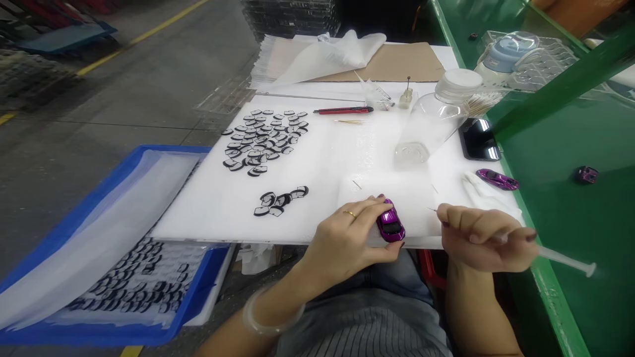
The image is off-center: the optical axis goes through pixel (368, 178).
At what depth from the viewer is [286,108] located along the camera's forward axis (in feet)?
1.206

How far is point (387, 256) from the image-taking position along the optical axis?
0.578 feet

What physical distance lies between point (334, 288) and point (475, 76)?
491 millimetres

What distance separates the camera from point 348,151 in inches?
12.51

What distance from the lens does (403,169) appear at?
308mm

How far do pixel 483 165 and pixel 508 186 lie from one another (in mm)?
67

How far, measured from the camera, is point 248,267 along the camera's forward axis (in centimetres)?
67.0

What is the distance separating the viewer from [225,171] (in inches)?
11.08

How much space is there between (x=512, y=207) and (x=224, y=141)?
1.861 feet

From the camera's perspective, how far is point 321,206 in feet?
0.854

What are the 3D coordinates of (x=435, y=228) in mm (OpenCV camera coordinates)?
(95, 95, 224)

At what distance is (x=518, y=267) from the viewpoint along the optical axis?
136mm

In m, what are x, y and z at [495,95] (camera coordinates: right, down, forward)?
(0.265, -0.229, 0.329)

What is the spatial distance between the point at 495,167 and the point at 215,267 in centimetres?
72.2

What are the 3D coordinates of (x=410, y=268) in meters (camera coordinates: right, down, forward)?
(0.099, 0.287, 0.377)

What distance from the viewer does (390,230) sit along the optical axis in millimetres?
199
